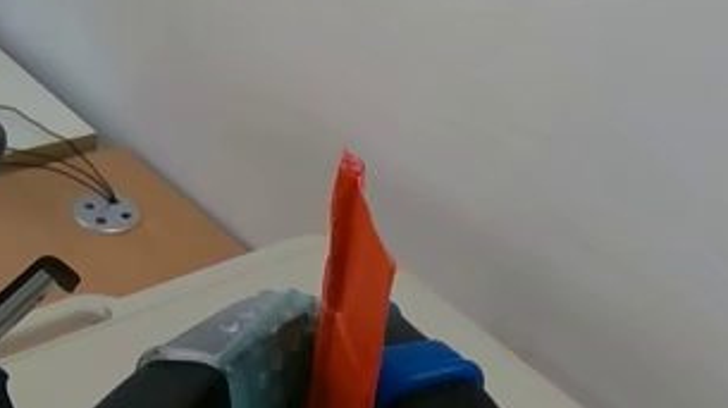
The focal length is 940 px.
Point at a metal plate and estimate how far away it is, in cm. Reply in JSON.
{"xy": [99, 215], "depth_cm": 107.2}
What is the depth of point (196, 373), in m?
0.102
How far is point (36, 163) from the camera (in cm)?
112.7
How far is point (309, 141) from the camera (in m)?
0.974
